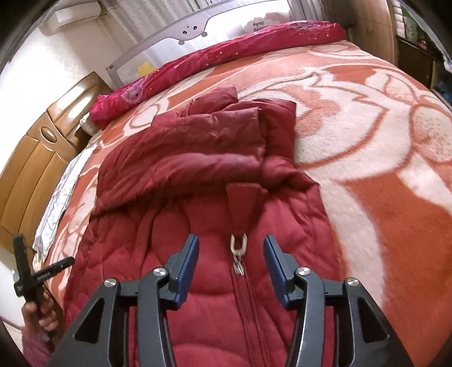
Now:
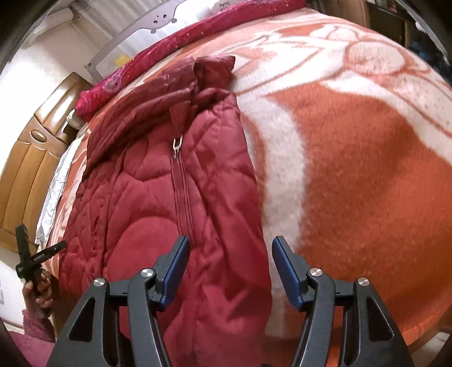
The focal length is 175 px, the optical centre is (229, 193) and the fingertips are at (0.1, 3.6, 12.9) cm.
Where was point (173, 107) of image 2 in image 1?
[232, 187]
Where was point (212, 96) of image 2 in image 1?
[285, 177]
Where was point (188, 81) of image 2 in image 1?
[251, 142]
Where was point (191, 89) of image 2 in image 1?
[259, 160]
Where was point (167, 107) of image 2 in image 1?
[222, 182]
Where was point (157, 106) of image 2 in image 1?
[206, 175]
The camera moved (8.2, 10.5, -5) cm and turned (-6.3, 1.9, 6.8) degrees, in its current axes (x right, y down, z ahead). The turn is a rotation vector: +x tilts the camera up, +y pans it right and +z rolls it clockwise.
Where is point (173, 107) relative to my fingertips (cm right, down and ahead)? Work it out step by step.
Same point in image 1: (232, 187)
Lens distortion: too large to triangulate
Depth by eye ~ 23.6 cm
Right of the camera ~ -8.7 cm
Down from the camera ~ -13.3 cm
From the fingertips = (right, down, depth) - fingertips = (-8.7, -13.3, 23.6) - (0.1, 3.6, 12.9) = (-8.8, -16.9, 10.7) cm
Is that point where the fingertips would close? no
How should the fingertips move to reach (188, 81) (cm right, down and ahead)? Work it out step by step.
Same point in image 1: (251, 142)
Lens distortion: too large to triangulate
Depth by eye ~ 24.8 cm
Right of the camera ~ -7.0 cm
Down from the camera ~ -19.2 cm
From the fingertips = (right, down, depth) - fingertips = (-7.0, -19.2, 24.8) - (0.1, 3.6, 12.9) = (-7.1, -22.8, 11.9) cm
Is that point where the fingertips would close? no
